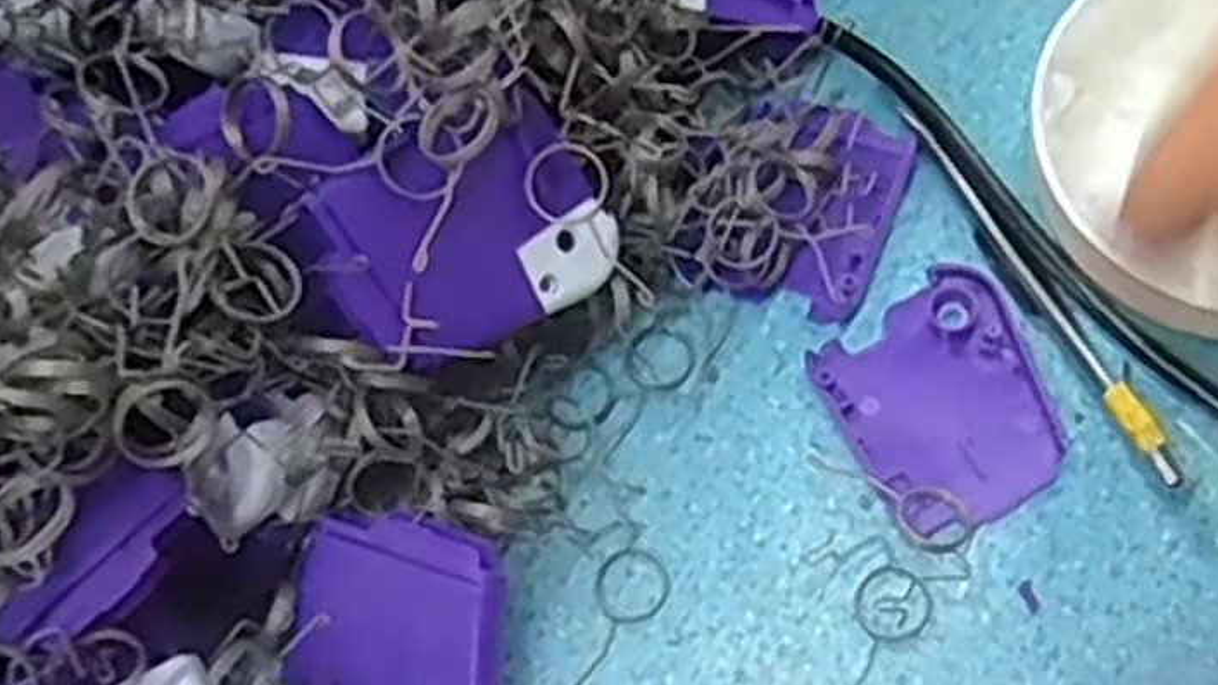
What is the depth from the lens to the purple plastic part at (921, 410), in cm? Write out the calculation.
Edges: (886, 311), (1016, 508)
Physical size across the line of sight ≈ 5.9 cm
Size in the image = √((1016 - 886)² + (508 - 311)²) = 236 px
Focal length ≈ 1290 px
Depth = focal length · physical size / size in the image = 1290 · 5.9 / 236 = 32.3 cm
